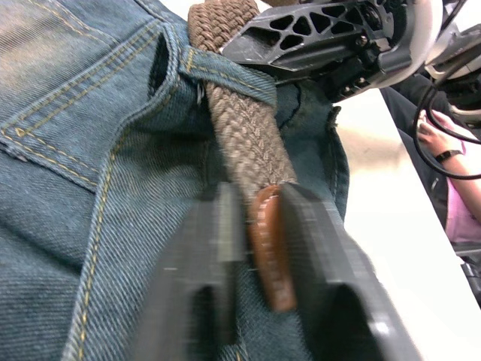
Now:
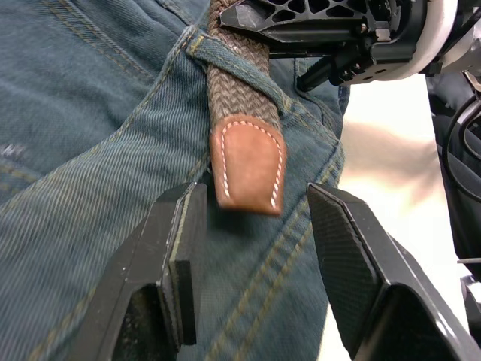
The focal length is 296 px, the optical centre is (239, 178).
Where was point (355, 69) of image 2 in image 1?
moved
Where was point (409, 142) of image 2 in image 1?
[404, 212]
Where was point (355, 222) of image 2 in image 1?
on the gripper
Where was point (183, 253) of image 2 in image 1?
on the gripper
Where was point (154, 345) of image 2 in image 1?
on the gripper
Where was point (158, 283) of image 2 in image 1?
on the gripper
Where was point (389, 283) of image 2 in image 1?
on the gripper
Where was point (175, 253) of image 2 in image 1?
on the gripper
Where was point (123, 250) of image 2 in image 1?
on the gripper
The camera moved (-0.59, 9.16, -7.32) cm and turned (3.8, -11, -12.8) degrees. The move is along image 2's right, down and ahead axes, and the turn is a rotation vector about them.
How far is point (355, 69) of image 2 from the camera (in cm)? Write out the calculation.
Same point in image 1: it moved, so can't triangulate
Depth ≈ 16.2 cm
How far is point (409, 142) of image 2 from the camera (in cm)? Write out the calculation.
Same point in image 1: (404, 212)
Lens distortion: small
With the camera's turn undone = (404, 212) rotated by (-3.8, 11, 12.8) degrees = (475, 287)
Disparity in y = 287 − 142 = 145 px
Pixels from centre = 287 − 178 = 109 px
Depth = (focal length × move down − pixels from centre × move ahead) / disparity = (296 × 9.16 − 109 × (-7.32)) / 145 = (2711.36 − (-797.88)) / 145 = 3509.24 / 145 = 24.2 cm
